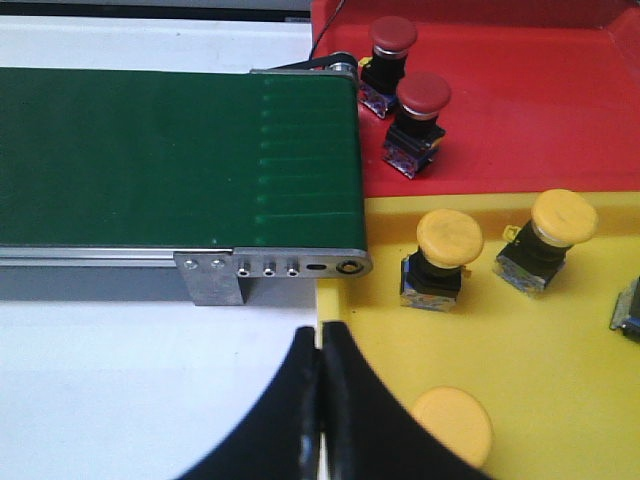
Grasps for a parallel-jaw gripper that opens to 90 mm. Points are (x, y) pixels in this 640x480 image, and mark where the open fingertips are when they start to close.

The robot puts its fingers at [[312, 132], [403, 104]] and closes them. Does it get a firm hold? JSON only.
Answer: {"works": false, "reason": "finger_hits_object"}

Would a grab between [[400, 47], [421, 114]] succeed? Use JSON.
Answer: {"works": false, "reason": "finger_hits_object"}

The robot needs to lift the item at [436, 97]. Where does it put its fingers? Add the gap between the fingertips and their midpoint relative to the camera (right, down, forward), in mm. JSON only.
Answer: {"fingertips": [[377, 112], [456, 129]], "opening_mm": 60, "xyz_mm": [75, -81, 371]}

